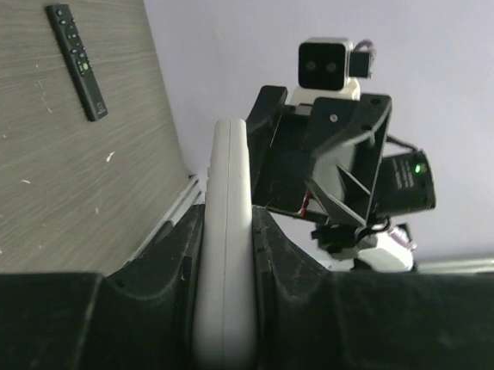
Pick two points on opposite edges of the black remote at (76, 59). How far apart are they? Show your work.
Real size ≈ 15.0 cm
Opposite edges: (55, 5), (100, 118)
Apparent size = √((100 - 55)² + (118 - 5)²) = 122 px
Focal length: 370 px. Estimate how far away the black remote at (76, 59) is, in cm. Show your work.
Depth = focal length · real size / apparent size = 370 · 15.0 / 122 = 45.5 cm
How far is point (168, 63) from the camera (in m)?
0.801
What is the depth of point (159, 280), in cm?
7.4
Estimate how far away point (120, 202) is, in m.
0.556
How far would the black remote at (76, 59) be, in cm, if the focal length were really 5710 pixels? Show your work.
Depth = focal length · real size / apparent size = 5710 · 15.0 / 122 = 702.0 cm
